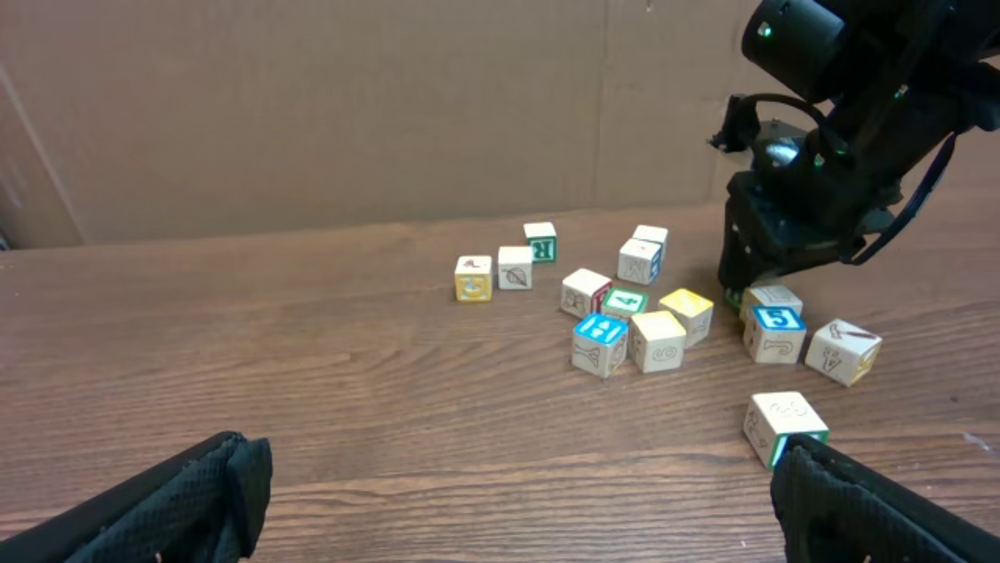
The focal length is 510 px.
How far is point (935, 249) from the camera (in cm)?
50.7
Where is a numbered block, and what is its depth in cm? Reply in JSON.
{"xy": [602, 330], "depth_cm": 35.9}
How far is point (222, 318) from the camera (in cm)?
45.0
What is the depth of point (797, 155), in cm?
33.5
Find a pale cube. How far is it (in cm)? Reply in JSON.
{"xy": [658, 335], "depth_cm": 35.4}
